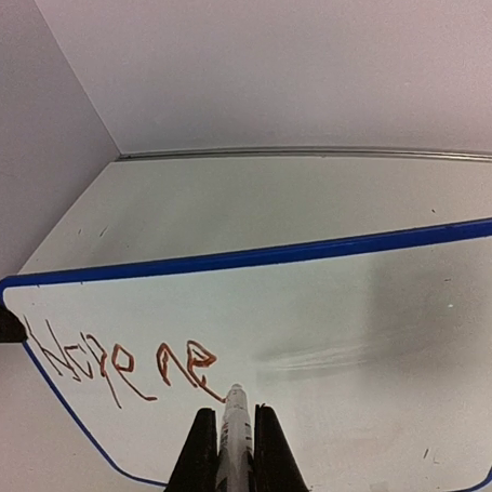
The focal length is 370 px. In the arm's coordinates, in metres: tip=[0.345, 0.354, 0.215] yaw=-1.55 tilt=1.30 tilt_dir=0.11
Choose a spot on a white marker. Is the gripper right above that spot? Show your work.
White marker: at (235, 470)
Spot straight below the gripper: below the picture
Gap right in the picture ≈ 0.004 m
Gap up in the picture ≈ -0.018 m (measured parallel to the ground, though from here the point appears above the landing spot)
Picture right, in the arm's axes = (cos(yaw), sin(yaw)) = (cos(-1.55), sin(-1.55)) = (0.021, -1.000)
Picture up, in the arm's axes = (-sin(yaw), cos(yaw)) = (1.000, 0.021)
Move = gap right · picture right + gap up · picture up = 0.004 · (0.021, -1.000) + (-0.018) · (1.000, 0.021) = (-0.018, -0.004) m
New position = tip + move = (0.345, 0.354) + (-0.018, -0.004) = (0.327, 0.350) m
Length of the move = √((-0.018)² + (-0.004)²) = 0.018 m
Lined up (within 0.02 m)? 0.018 < 0.02, so yes
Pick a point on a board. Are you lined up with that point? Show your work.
Board: at (388, 343)
Spot straight below the gripper: below the picture
Gap right in the picture ≈ 0.049 m
Gap up in the picture ≈ 0.041 m
Picture right, in the arm's axes = (cos(yaw), sin(yaw)) = (cos(-1.55), sin(-1.55)) = (0.021, -1.000)
Picture up, in the arm's axes = (-sin(yaw), cos(yaw)) = (1.000, 0.021)
Move = gap right · picture right + gap up · picture up = 0.049 · (0.021, -1.000) + 0.041 · (1.000, 0.021) = (0.042, -0.048) m
New position = tip + move = (0.345, 0.354) + (0.042, -0.048) = (0.387, 0.306) m
Length of the move = √(0.042² + (-0.048)²) = 0.064 m
Lined up (within 0.02 m)? 0.064 ≥ 0.02, so no
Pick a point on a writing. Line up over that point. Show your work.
Writing: at (78, 359)
Spot straight below the gripper: below the picture
Gap right in the picture ≈ -0.123 m
Gap up in the picture ≈ 0.064 m
Picture right, in the arm's axes = (cos(yaw), sin(yaw)) = (cos(-1.55), sin(-1.55)) = (0.021, -1.000)
Picture up, in the arm's axes = (-sin(yaw), cos(yaw)) = (1.000, 0.021)
Move = gap right · picture right + gap up · picture up = -0.123 · (0.021, -1.000) + 0.064 · (1.000, 0.021) = (0.061, 0.124) m
New position = tip + move = (0.345, 0.354) + (0.061, 0.124) = (0.406, 0.478) m
Length of the move = √(0.061² + 0.124²) = 0.138 m
Lined up before the move (within 0.02 m)? 0.138 ≥ 0.02, so no
